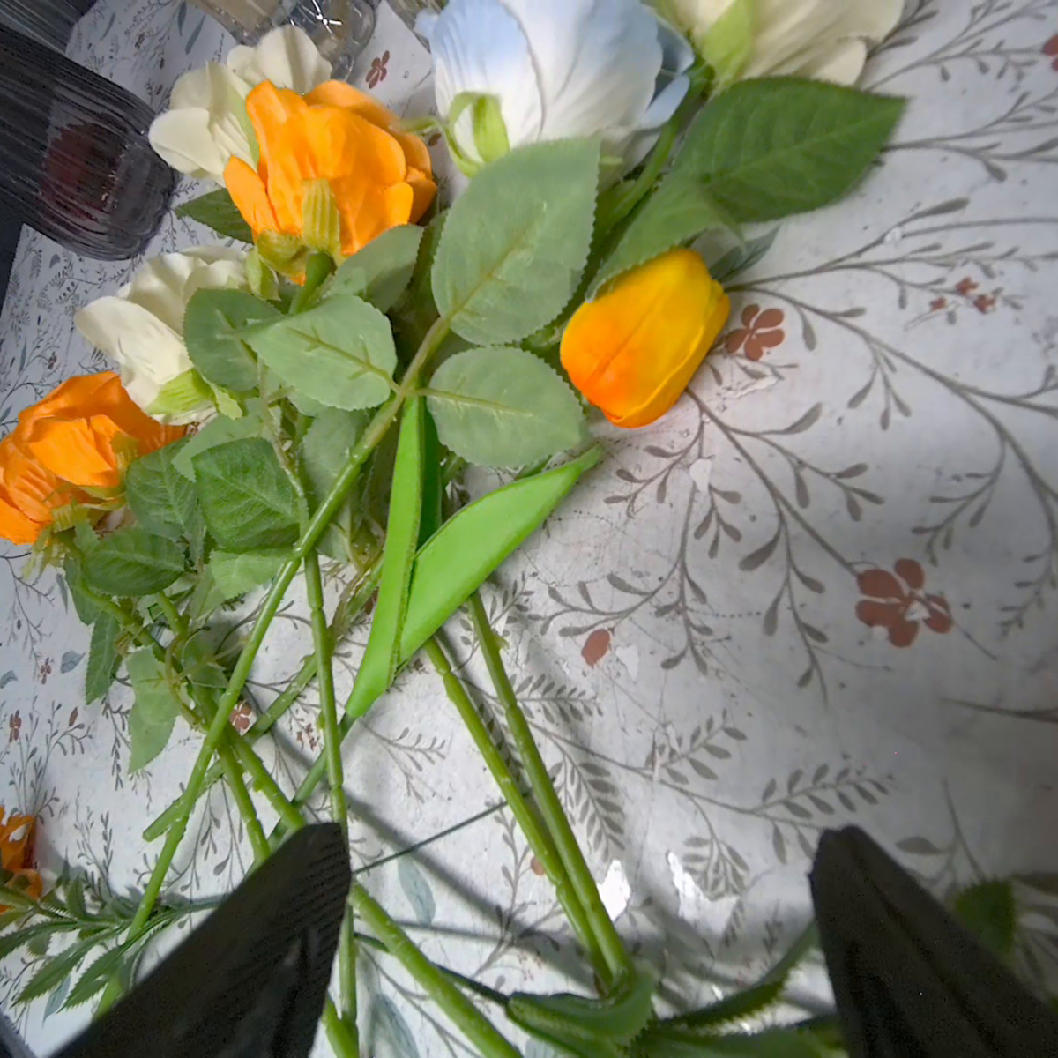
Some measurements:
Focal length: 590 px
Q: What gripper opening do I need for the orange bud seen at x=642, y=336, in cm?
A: about 3 centimetres
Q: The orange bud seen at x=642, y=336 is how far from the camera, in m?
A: about 0.15 metres
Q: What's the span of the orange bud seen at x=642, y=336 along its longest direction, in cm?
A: about 4 centimetres
